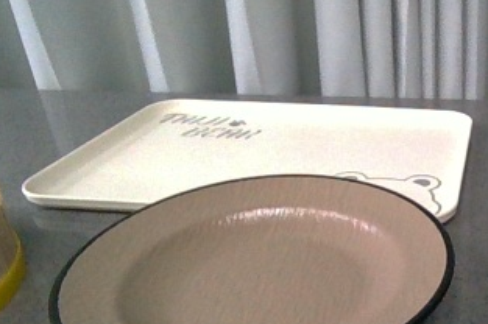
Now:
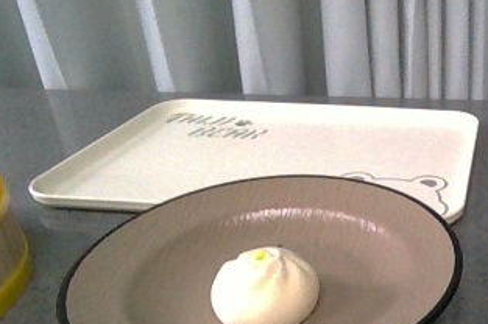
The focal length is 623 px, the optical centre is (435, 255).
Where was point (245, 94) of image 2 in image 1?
[239, 94]
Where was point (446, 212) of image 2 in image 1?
[439, 211]
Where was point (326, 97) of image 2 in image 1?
[320, 97]
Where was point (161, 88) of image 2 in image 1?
[155, 88]
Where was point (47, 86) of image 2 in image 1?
[41, 87]
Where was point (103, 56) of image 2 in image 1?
[97, 57]
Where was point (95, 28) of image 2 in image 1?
[89, 29]
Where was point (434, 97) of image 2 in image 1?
[428, 97]
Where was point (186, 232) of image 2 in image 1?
[179, 232]
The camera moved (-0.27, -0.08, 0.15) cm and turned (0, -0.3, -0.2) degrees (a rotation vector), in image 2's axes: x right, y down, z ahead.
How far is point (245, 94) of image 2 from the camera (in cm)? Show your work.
Same point in image 1: (239, 94)
Lens distortion: small
Corrected for the turn = (239, 94) rotated by (0, 0.3, 0.2) degrees = (243, 94)
Shift in x = 243 − 245 = -2 px, too small to triangulate
Depth ≈ 79.2 cm
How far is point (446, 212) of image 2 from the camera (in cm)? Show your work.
Same point in image 1: (439, 211)
Lens distortion: small
Corrected for the turn = (439, 211) rotated by (0, 0.3, 0.2) degrees = (442, 211)
Shift in x = 442 − 446 = -4 px, too small to triangulate
Depth ≈ 50.7 cm
